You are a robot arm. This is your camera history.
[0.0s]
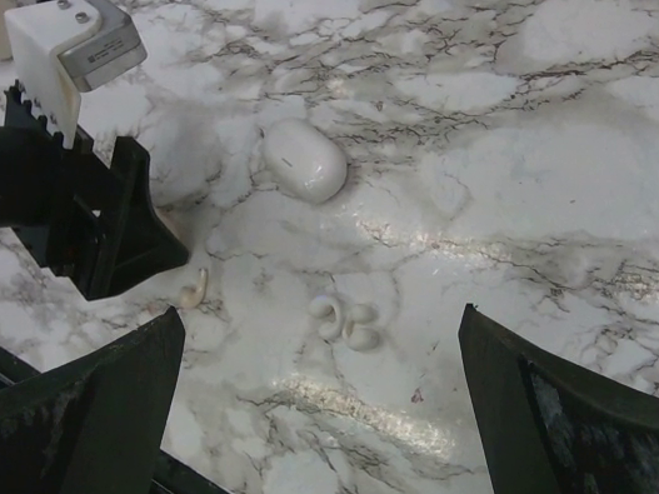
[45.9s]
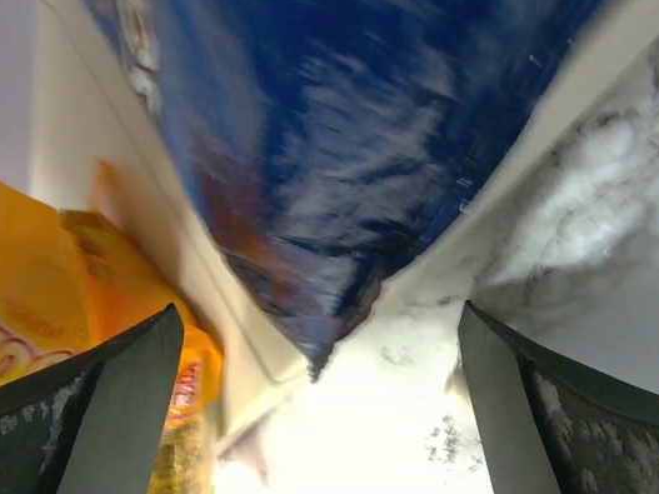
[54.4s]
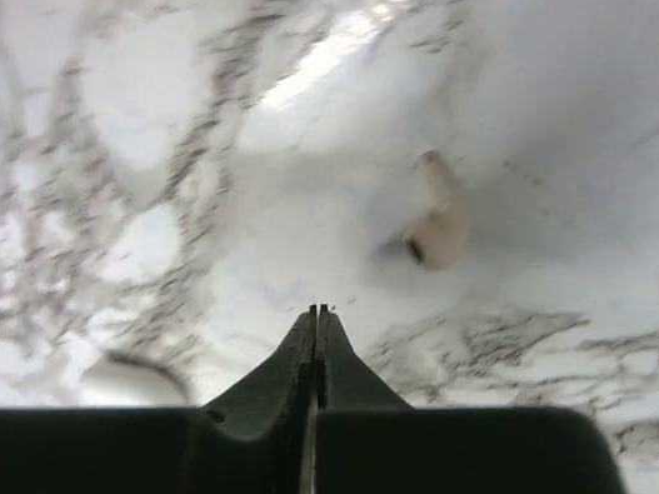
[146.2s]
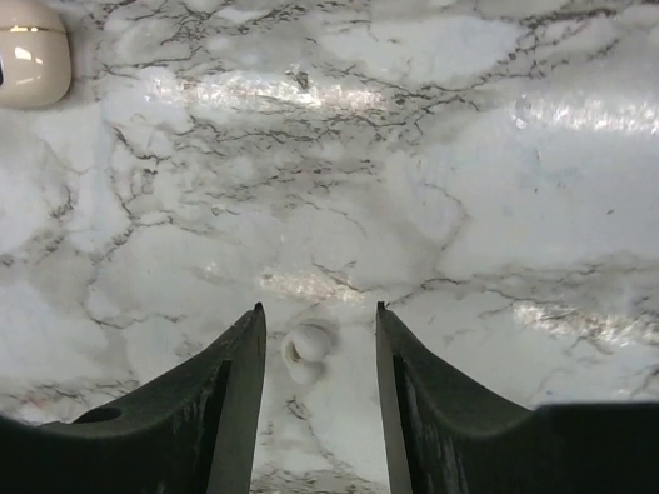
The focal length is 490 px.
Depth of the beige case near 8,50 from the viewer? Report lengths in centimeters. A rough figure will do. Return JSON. {"answer_cm": 21}
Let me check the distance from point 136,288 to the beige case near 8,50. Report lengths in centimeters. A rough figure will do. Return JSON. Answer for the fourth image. {"answer_cm": 12}
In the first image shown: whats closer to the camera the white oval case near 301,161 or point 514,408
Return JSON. {"answer": "point 514,408"}
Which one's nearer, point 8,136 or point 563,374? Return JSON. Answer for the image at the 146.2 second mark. {"answer": "point 563,374"}
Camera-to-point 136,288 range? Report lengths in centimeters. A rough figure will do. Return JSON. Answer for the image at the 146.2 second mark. {"answer_cm": 25}
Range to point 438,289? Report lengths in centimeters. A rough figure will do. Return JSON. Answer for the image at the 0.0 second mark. {"answer_cm": 28}
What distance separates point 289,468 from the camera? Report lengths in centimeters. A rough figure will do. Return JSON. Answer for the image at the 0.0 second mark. {"answer_cm": 31}
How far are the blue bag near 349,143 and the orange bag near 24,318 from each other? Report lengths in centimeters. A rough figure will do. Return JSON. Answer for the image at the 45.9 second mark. {"answer_cm": 21}
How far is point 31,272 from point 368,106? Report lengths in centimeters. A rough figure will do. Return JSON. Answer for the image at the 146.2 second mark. {"answer_cm": 19}
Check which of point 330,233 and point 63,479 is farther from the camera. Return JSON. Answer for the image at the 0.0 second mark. {"answer": "point 330,233"}
